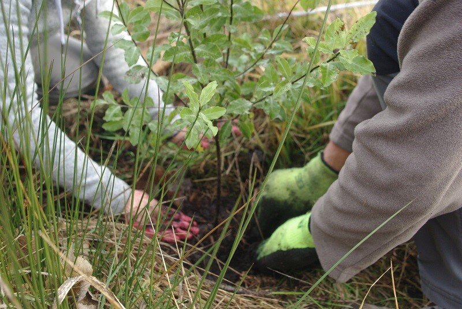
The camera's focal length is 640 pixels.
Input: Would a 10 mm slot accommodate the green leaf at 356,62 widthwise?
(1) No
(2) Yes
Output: (1)
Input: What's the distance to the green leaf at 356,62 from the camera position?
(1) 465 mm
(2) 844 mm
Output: (2)
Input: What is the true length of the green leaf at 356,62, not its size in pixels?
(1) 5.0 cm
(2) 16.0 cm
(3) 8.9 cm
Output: (1)
